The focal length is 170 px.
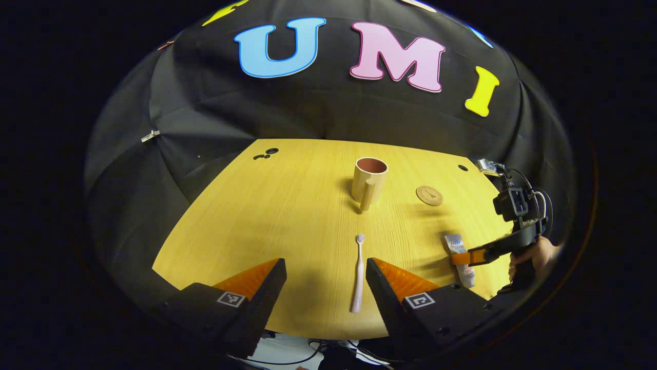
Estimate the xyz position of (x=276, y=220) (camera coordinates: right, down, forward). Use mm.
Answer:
(-110, 79, 339)

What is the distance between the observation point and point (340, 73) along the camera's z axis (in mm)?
433

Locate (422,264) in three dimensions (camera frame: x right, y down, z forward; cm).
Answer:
(18.7, 17.0, 25.4)

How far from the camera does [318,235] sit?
316 mm

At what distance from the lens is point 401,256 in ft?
0.90

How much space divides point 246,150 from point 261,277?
642mm

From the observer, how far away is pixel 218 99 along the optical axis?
0.47 m

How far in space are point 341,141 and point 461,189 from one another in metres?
0.53

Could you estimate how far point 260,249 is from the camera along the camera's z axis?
278mm

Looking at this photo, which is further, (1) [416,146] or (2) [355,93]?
(1) [416,146]

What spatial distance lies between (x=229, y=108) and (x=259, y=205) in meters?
0.51

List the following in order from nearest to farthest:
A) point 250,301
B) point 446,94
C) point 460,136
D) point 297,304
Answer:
1. point 250,301
2. point 297,304
3. point 446,94
4. point 460,136

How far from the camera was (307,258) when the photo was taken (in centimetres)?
27.2

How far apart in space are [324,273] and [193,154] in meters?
0.73

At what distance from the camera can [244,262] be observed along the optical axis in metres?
0.25

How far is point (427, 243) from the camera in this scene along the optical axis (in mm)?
292

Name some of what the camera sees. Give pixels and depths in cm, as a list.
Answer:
- toothpaste tube [454,241]: 27.6 cm
- pale pink toothbrush [360,272]: 24.6 cm
- yellow wooden desktop [287,216]: 35.3 cm
- beige cup [368,180]: 31.9 cm
